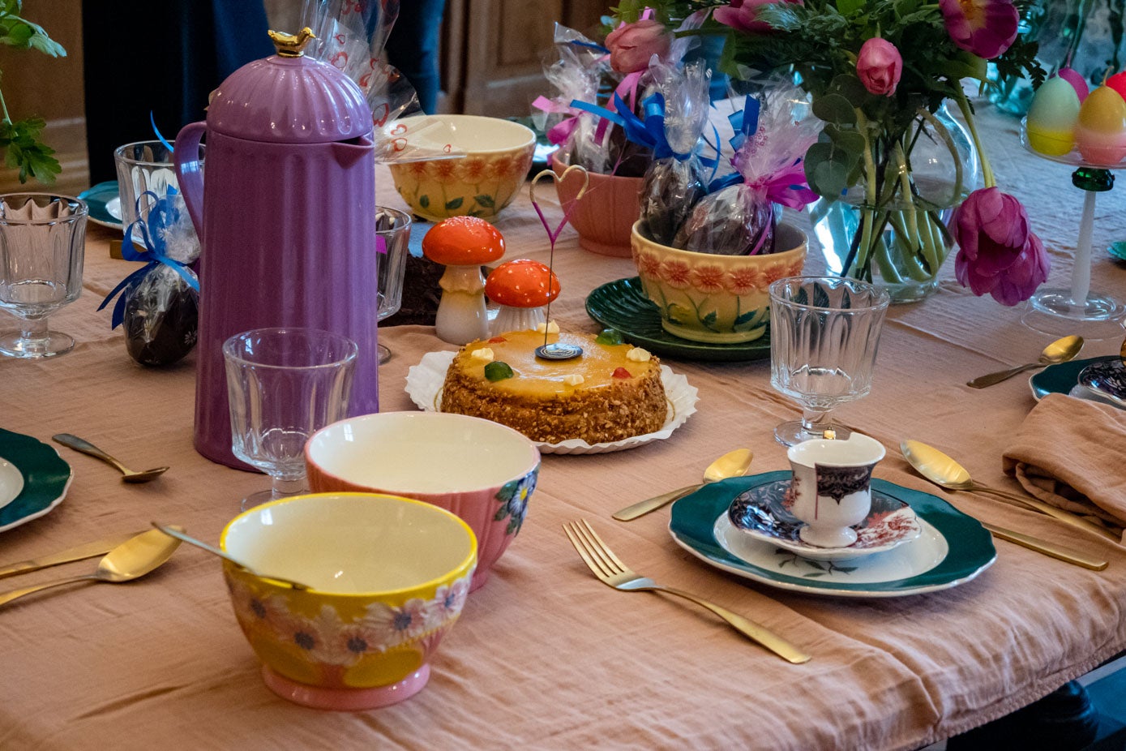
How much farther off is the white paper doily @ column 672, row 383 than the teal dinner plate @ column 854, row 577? 304 mm
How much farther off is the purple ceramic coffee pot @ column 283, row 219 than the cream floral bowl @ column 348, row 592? 250 mm
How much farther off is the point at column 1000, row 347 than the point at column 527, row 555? 429 mm
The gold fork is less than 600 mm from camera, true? No
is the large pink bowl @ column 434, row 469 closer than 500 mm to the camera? No
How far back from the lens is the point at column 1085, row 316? 1703 mm
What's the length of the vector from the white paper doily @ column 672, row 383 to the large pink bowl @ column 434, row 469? 313 mm
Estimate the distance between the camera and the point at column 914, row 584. 1127 mm
